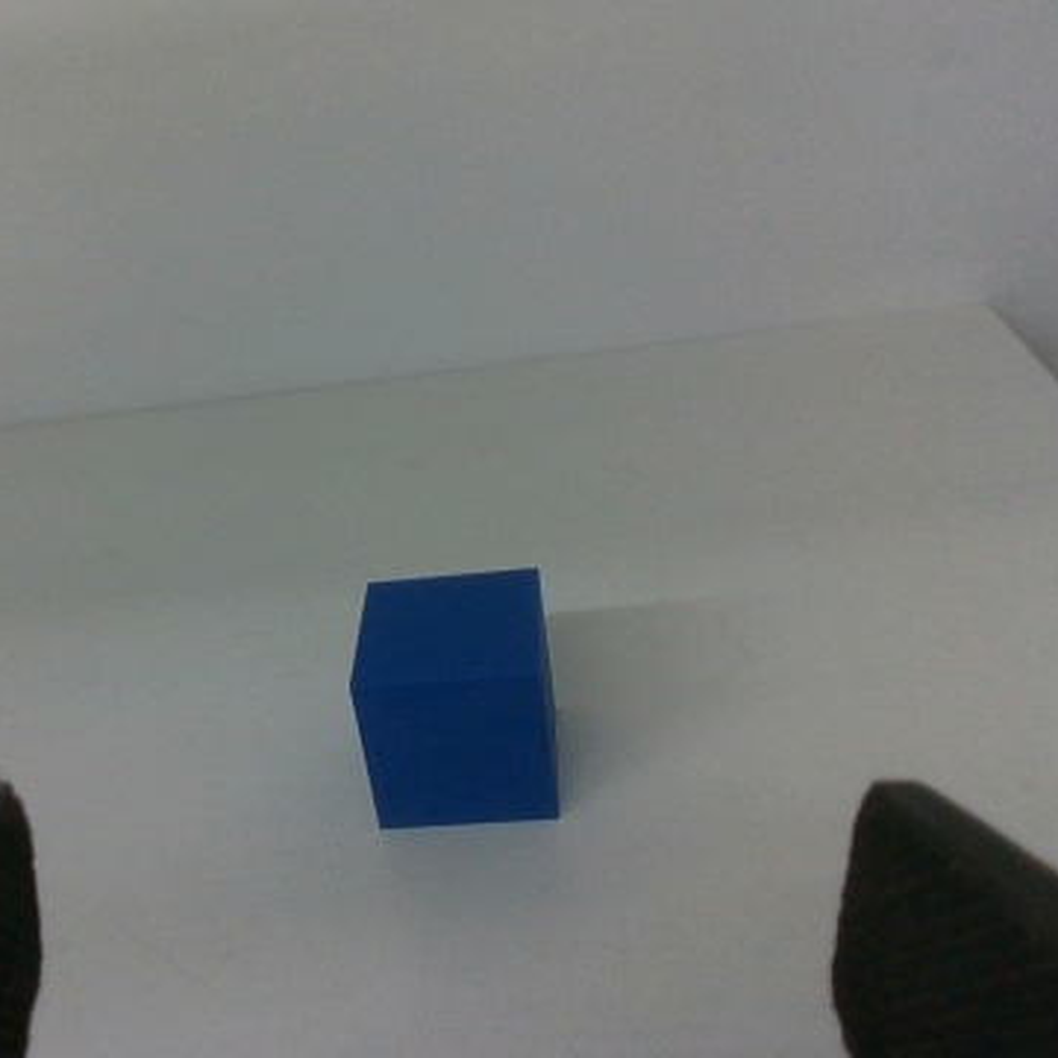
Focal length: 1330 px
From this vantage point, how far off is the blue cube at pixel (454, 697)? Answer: 13.2 in.
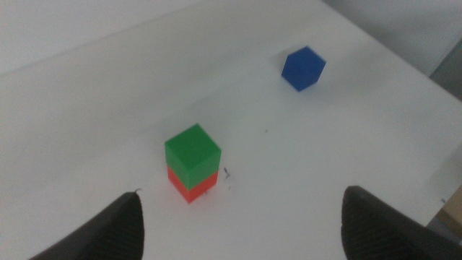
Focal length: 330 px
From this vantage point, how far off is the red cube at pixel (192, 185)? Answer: 16.8 in.
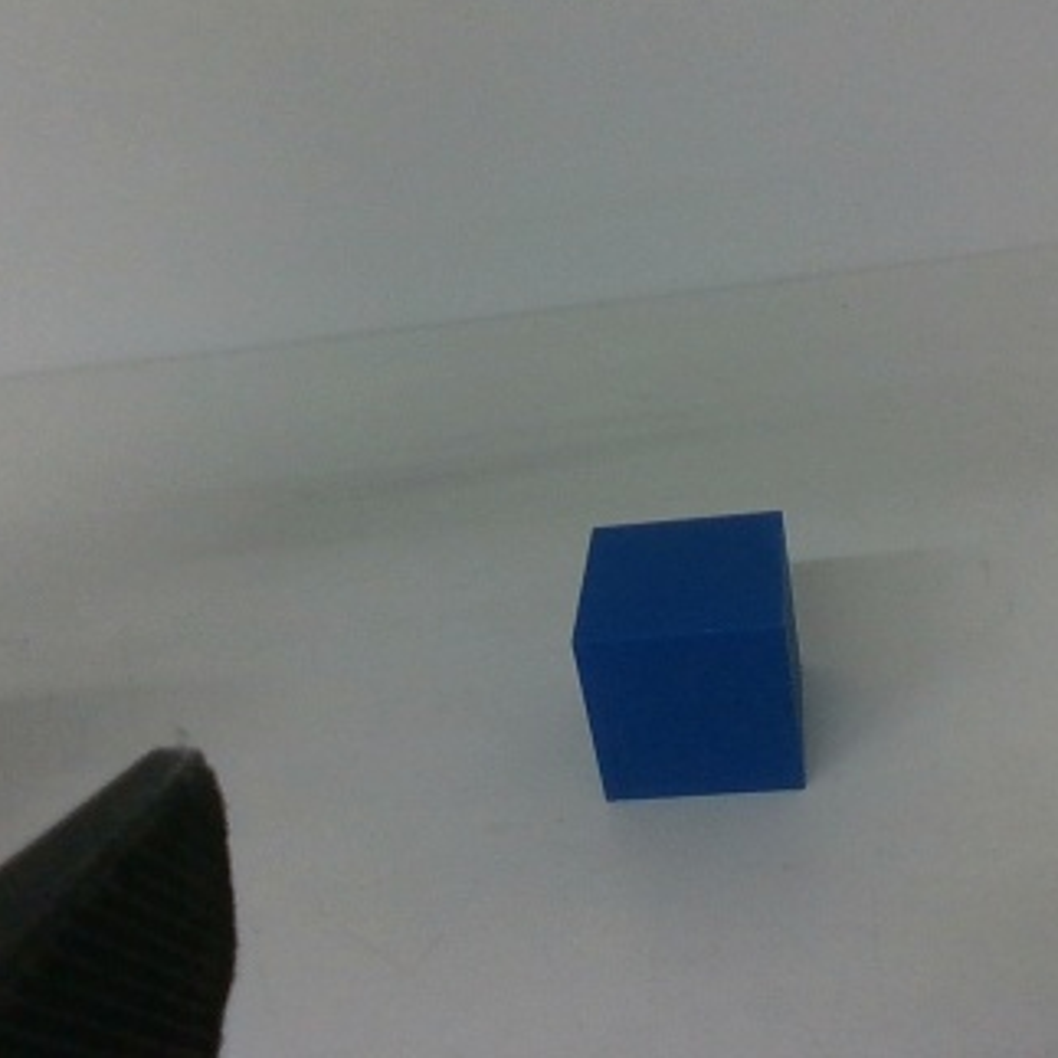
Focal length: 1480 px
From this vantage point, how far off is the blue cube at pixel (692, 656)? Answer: 13.2 in.
